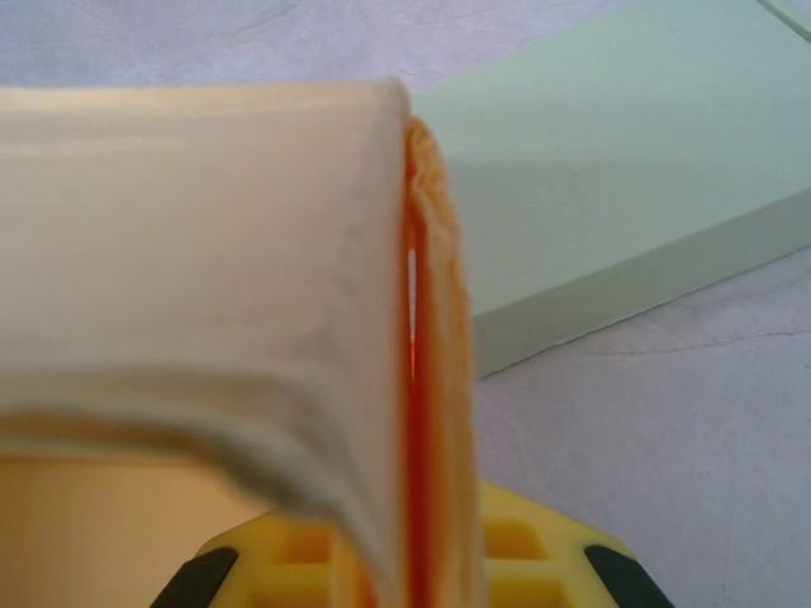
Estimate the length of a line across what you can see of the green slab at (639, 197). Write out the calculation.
True size ≈ 10.7 cm
Opposite edges: (572, 29), (679, 294)
Size in the image = √((679 − 572)² + (294 − 29)²) = 286 px
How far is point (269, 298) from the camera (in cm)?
10.5
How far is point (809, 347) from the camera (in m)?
0.160
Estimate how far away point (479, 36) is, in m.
0.263
